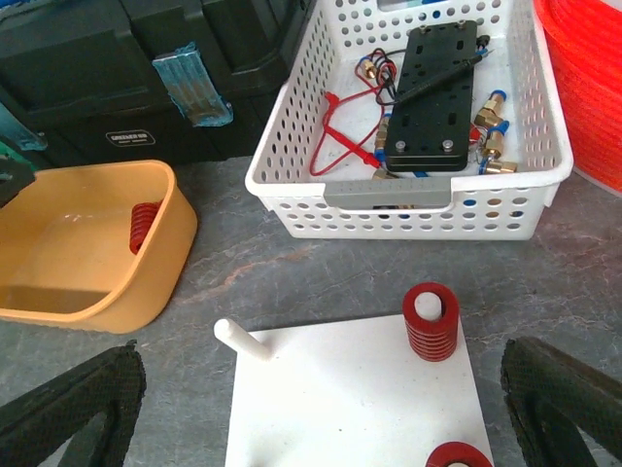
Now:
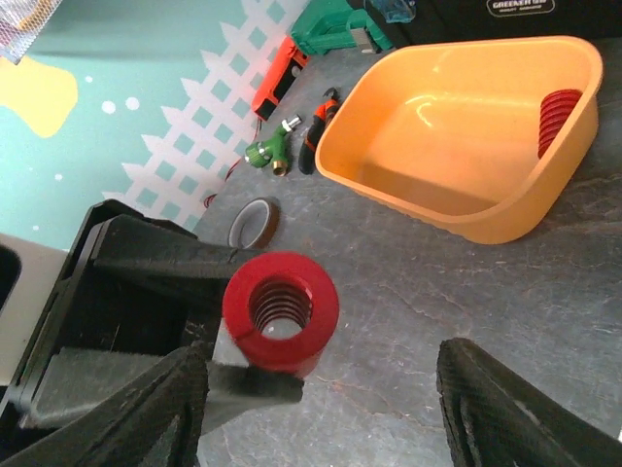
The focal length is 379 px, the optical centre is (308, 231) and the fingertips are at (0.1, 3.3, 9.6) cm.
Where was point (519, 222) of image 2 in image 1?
[145, 304]
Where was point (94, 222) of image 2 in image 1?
out of view
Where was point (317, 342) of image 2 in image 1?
out of view
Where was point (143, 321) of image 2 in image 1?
out of view
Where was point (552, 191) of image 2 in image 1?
[165, 275]
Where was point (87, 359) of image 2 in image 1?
out of view
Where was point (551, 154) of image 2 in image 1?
[144, 249]
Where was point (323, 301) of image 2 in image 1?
out of view
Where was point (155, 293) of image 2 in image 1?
out of view
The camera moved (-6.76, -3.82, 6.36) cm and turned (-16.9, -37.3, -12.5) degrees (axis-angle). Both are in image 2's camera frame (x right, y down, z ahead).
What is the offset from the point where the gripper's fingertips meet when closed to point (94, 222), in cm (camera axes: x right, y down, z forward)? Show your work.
Match in image 1: out of view, so can't triangulate
Depth ~ 14.6 cm
Right of the camera = (x - centre x) * depth / focal length = (94 - 308) * 14.6 / 379 = -8.2 cm
Down from the camera = (y - centre y) * depth / focal length = (222 - 231) * 14.6 / 379 = -0.3 cm
From the fingertips = (right, down, depth) - fingertips = (-8.2, -0.3, 14.6) - (0.1, 3.3, 9.6) = (-8.3, -3.6, 5.0) cm
Would the fingertips close on that exact spot? no
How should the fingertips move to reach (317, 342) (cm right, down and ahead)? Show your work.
Match in image 1: out of view, so can't triangulate
Depth ~ 8.6 cm
Right of the camera = (x - centre x) * depth / focal length = (317 - 308) * 8.6 / 379 = 0.2 cm
Down from the camera = (y - centre y) * depth / focal length = (342 - 231) * 8.6 / 379 = 2.5 cm
From the fingertips = (right, down, depth) - fingertips = (0.2, 2.5, 8.6) - (0.1, 3.3, 9.6) = (0.1, -0.8, -1.0) cm
Would the fingertips close on that exact spot? maybe
